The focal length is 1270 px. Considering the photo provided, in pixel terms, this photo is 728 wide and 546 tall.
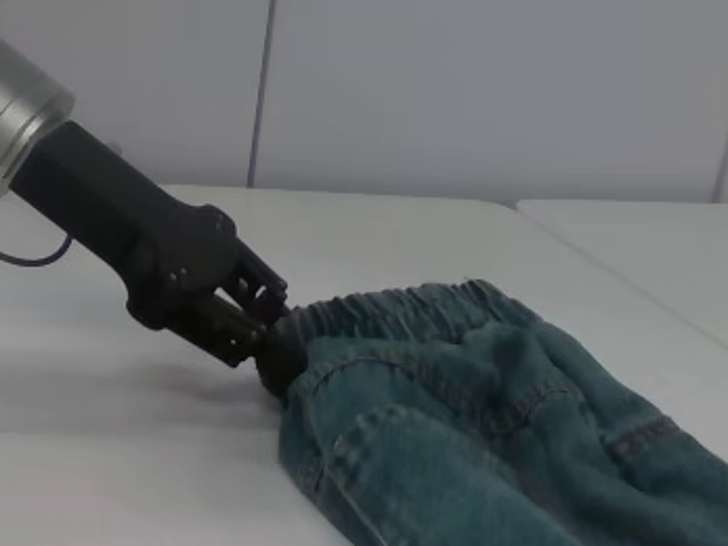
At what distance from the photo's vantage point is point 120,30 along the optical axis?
32.31 inches

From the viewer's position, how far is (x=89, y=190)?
0.503 metres

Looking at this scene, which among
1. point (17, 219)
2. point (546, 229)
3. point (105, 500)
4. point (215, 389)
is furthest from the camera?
point (546, 229)

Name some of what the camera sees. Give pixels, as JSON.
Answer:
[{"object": "band", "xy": [416, 309]}]

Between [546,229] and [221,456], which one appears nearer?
[221,456]

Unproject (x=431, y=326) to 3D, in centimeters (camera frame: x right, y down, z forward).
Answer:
(3.0, 2.4, 57.1)

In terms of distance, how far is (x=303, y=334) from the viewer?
1.820 feet

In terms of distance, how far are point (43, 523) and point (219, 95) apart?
0.464 metres

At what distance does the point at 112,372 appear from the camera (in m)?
0.576

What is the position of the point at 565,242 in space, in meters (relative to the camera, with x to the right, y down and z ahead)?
(0.138, -0.021, 0.891)

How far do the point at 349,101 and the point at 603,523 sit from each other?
46.9 cm

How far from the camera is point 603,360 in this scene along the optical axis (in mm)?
683

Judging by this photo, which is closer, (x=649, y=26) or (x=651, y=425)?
(x=651, y=425)

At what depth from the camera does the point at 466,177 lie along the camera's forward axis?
0.957m

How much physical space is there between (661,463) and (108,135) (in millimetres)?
475

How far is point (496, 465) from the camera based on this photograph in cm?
49.6

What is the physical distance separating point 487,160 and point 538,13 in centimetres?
11.3

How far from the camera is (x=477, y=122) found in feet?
3.087
